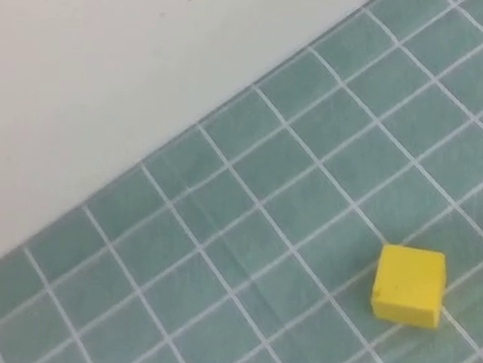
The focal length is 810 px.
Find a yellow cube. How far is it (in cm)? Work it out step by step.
Position in the image: (410, 285)
Edge pixels: (402, 323), (415, 250)
Span in the image = √((415 − 402)² + (323 − 250)²) = 74 px
Physical span ≈ 4.5 cm
Depth = focal length × physical span / span in the image = 810 × 4.5 / 74 = 49.3 cm
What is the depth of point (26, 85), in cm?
46.9
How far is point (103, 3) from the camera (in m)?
0.46
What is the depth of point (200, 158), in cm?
56.7
